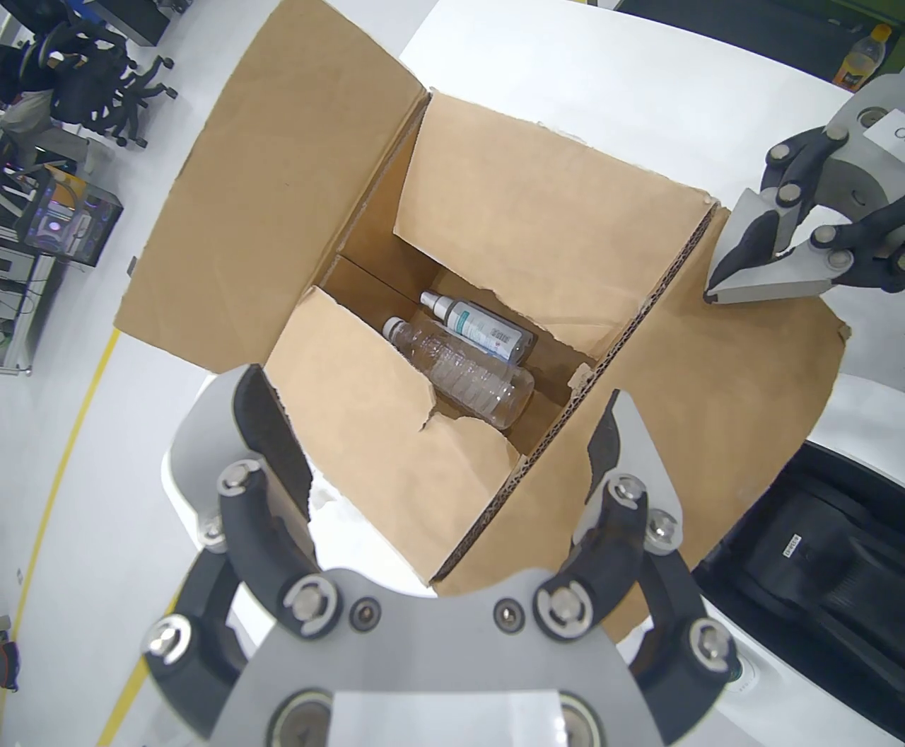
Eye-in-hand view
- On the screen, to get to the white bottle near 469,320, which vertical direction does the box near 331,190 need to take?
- down
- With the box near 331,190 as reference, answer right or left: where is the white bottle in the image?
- right
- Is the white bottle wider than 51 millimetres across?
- no
